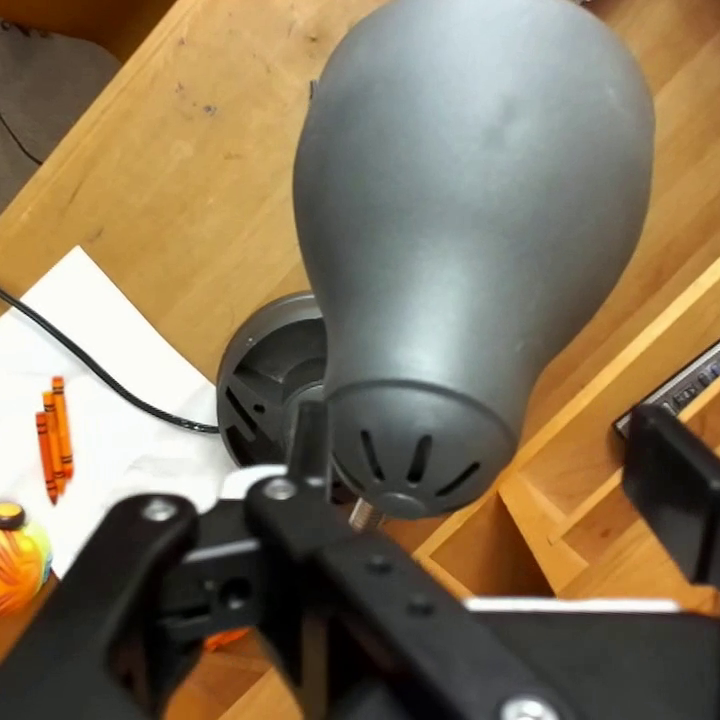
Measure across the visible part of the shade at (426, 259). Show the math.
Actual span ≈ 10.1 cm
Edges: (303, 259), (629, 259)
Apparent span = 629 - 303 = 326 px
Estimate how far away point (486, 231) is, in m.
0.197
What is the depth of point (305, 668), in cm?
10.5
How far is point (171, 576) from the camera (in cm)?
10.5
